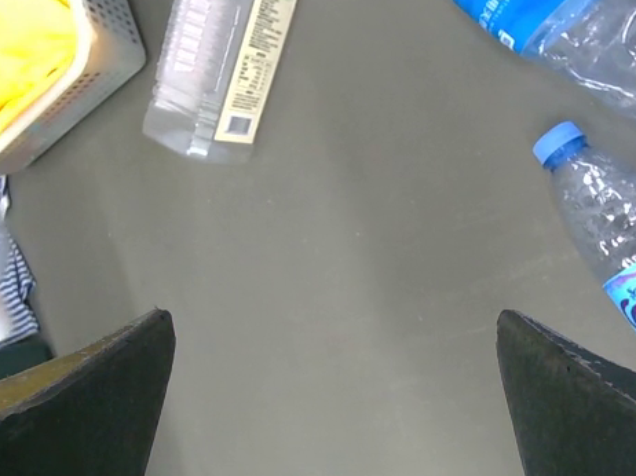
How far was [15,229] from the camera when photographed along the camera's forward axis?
74.8cm

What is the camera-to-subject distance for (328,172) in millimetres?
477

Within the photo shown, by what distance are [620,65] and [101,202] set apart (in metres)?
0.554

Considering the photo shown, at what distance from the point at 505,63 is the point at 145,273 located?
0.435m

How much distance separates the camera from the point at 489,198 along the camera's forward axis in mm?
403

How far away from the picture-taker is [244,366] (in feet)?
1.804

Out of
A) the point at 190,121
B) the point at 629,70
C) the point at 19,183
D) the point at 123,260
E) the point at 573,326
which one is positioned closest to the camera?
the point at 629,70

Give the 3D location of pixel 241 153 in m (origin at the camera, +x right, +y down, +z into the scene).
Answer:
(-0.068, -0.076, 0.491)

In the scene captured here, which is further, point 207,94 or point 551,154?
point 207,94

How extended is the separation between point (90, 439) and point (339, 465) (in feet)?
1.435

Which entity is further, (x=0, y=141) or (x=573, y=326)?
(x=0, y=141)

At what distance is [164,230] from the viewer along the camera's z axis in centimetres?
59.4

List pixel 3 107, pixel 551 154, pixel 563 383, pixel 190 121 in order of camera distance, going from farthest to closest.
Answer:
pixel 3 107, pixel 190 121, pixel 551 154, pixel 563 383

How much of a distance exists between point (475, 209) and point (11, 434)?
0.373m

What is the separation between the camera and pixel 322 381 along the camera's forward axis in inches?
19.65

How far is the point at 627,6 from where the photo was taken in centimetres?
30.5

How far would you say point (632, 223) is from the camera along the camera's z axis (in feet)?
1.009

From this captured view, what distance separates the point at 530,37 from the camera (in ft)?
1.060

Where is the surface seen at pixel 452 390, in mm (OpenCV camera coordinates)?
(109, 124, 431)

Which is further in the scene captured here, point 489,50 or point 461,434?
point 461,434

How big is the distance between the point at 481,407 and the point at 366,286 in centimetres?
13.6

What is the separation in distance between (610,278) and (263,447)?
0.378m

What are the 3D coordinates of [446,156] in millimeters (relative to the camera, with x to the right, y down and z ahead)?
(101, -64, 418)
